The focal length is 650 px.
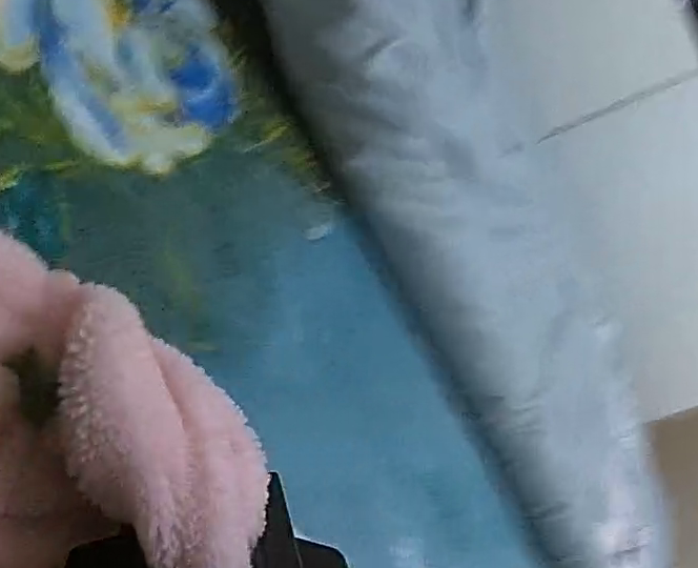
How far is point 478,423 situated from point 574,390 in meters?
0.204

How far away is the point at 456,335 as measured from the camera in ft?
1.654

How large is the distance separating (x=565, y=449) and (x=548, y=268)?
213 millimetres

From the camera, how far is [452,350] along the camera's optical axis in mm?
508

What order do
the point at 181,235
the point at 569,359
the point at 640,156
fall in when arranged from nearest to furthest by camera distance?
the point at 181,235
the point at 569,359
the point at 640,156

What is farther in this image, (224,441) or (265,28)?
(265,28)

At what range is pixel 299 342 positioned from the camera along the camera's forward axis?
1.170 ft

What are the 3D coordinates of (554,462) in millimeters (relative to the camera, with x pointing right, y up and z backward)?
(201, -163, -579)

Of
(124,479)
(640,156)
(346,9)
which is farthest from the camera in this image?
(640,156)

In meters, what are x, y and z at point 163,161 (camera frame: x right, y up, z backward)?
(-0.090, 0.061, -0.307)

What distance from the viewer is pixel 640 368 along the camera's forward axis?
6.573 ft

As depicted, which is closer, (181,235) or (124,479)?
(124,479)

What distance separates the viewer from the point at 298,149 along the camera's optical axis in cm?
43.7

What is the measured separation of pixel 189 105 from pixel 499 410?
13.90 inches

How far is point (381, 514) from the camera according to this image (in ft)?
1.239

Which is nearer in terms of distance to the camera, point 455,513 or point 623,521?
point 455,513

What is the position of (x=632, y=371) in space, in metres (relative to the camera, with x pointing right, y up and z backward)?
(0.966, -0.274, -2.014)

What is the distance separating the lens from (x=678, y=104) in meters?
1.577

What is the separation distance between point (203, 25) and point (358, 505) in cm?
31.2

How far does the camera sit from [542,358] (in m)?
0.609

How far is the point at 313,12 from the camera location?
0.403 meters

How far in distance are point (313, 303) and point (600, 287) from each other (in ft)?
5.622

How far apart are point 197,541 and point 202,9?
15.15 inches
